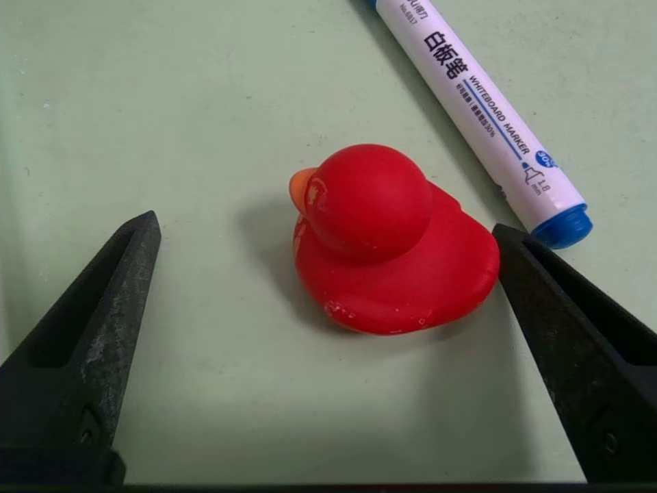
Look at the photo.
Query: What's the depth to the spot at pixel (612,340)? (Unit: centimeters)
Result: About 8.6cm from the camera.
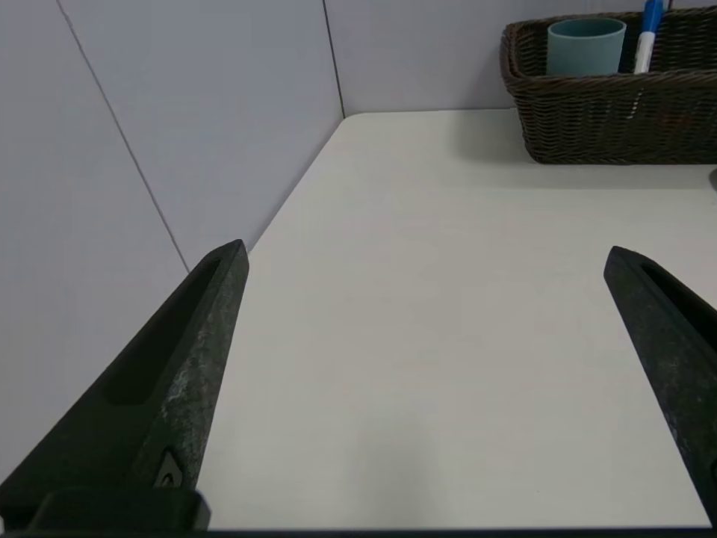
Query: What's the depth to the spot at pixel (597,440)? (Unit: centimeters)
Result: About 26.1cm from the camera.
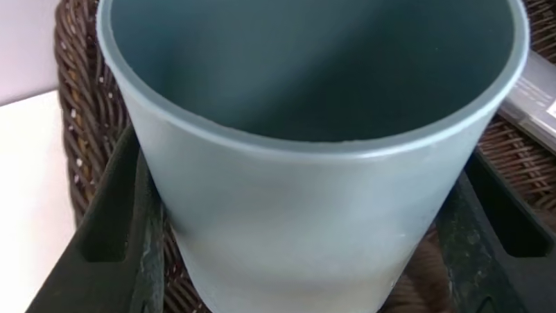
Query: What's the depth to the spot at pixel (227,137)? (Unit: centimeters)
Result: About 6.0cm from the camera.
